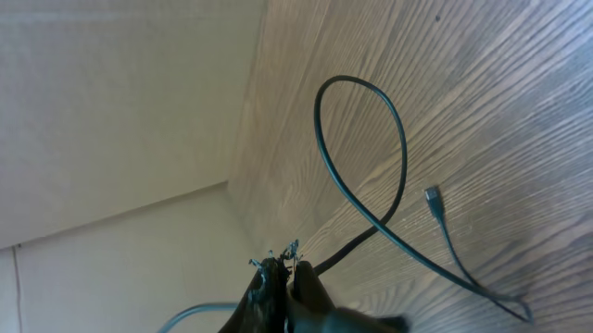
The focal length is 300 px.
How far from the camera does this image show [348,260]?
1.940 ft

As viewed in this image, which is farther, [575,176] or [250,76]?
[250,76]

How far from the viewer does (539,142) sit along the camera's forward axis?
0.269 m

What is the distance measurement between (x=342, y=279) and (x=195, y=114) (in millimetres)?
510

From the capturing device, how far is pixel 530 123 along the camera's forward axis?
27.1cm

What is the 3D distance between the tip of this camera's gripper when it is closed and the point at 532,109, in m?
0.286

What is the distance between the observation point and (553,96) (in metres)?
0.251

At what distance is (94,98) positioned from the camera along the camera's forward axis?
56.3 cm

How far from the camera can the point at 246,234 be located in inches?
43.82

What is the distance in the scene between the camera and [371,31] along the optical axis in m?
0.384

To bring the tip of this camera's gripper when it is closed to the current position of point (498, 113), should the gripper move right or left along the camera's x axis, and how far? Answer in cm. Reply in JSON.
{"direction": "right", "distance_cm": 20.0}

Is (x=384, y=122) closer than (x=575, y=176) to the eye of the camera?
No

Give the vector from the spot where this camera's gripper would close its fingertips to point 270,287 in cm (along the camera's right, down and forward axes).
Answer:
(-0.5, -0.6, -2.4)

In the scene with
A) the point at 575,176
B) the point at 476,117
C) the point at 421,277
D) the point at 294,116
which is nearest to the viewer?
the point at 575,176

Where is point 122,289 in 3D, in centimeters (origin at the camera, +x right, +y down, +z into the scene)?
(-51.9, 38.0, 90.3)

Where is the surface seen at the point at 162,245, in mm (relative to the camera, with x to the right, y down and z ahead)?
(-439, 270, 1000)

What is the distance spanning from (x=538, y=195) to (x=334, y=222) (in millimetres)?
354

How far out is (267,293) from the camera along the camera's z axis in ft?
0.224

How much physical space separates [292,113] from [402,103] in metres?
0.264

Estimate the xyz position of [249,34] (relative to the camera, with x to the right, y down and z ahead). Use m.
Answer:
(-0.090, -0.266, 0.610)

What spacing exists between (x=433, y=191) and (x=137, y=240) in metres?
0.941

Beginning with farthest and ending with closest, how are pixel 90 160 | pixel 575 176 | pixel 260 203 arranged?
pixel 260 203
pixel 90 160
pixel 575 176

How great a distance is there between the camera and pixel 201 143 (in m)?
0.844

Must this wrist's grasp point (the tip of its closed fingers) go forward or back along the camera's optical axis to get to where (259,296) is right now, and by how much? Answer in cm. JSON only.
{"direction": "back", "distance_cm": 2.7}

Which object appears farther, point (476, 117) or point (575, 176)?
point (476, 117)

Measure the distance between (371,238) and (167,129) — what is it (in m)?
0.534

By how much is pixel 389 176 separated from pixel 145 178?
0.707m
